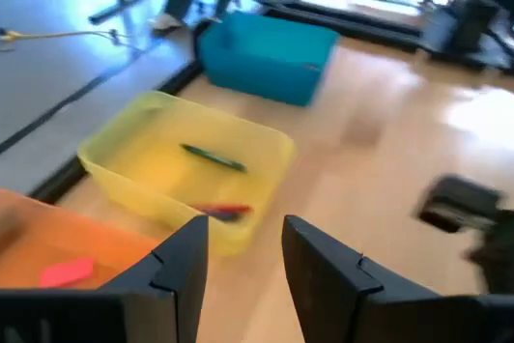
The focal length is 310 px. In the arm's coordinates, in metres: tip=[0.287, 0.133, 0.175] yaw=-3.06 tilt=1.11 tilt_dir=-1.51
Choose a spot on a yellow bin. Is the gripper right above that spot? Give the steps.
Yellow bin: at (155, 178)
Where the gripper would land: below the image
Offset right in the image ≈ -0.082 m
Offset up in the image ≈ 0.194 m
Image right, in the arm's axes = (cos(yaw), sin(yaw)) = (cos(-3.06), sin(-3.06)) = (-0.997, -0.082)
Image up, in the arm's axes = (-sin(yaw), cos(yaw)) = (0.082, -0.997)
Move = offset right · image right + offset up · image up = -0.082 · (-0.997, -0.082) + 0.194 · (0.082, -0.997) = (0.098, -0.187) m
Goal = tip + move = (0.287, 0.133) + (0.098, -0.187) = (0.385, -0.054) m
Distance to move = √(0.098² + (-0.187)²) = 0.211 m
Lined up (within 0.02 m)? 0.211 ≥ 0.02, so no
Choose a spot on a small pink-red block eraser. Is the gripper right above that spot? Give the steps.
Small pink-red block eraser: at (60, 274)
Where the gripper would land: below the image
Offset right in the image ≈ -0.154 m
Offset up in the image ≈ 0.073 m
Image right, in the arm's axes = (cos(yaw), sin(yaw)) = (cos(-3.06), sin(-3.06)) = (-0.997, -0.082)
Image up, in the arm's axes = (-sin(yaw), cos(yaw)) = (0.082, -0.997)
Move = offset right · image right + offset up · image up = -0.154 · (-0.997, -0.082) + 0.073 · (0.082, -0.997) = (0.160, -0.060) m
Goal = tip + move = (0.287, 0.133) + (0.160, -0.060) = (0.447, 0.073) m
Distance to move = √(0.160² + (-0.060)²) = 0.171 m
Lined up (within 0.02 m)? 0.171 ≥ 0.02, so no
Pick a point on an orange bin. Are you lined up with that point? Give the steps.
Orange bin: at (11, 235)
Where the gripper would land: below the image
Offset right in the image ≈ -0.214 m
Offset up in the image ≈ 0.111 m
Image right, in the arm's axes = (cos(yaw), sin(yaw)) = (cos(-3.06), sin(-3.06)) = (-0.997, -0.082)
Image up, in the arm's axes = (-sin(yaw), cos(yaw)) = (0.082, -0.997)
Move = offset right · image right + offset up · image up = -0.214 · (-0.997, -0.082) + 0.111 · (0.082, -0.997) = (0.222, -0.093) m
Goal = tip + move = (0.287, 0.133) + (0.222, -0.093) = (0.509, 0.040) m
Distance to move = √(0.222² + (-0.093)²) = 0.241 m
Lined up (within 0.02 m)? 0.241 ≥ 0.02, so no
